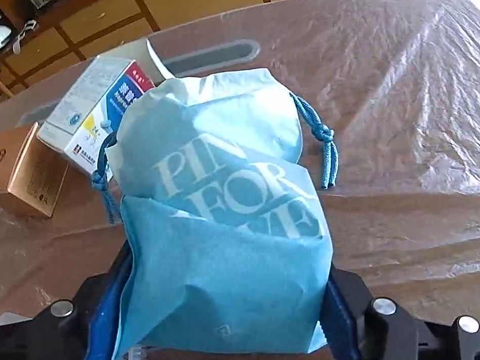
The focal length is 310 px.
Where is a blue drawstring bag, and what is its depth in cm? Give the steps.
Pixel: (223, 215)
Opposite edges: (120, 216), (321, 209)
Apparent size = √((321 − 120)² + (216 − 209)²) = 201 px
Actual size ≈ 6.8 cm
Distance = focal length × actual size ÷ apparent size = 310 × 6.8 ÷ 201 = 10.5 cm
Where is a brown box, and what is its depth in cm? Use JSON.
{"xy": [21, 174], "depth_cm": 18.2}
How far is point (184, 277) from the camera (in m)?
0.086
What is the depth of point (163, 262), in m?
0.090
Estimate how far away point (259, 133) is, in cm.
11.6
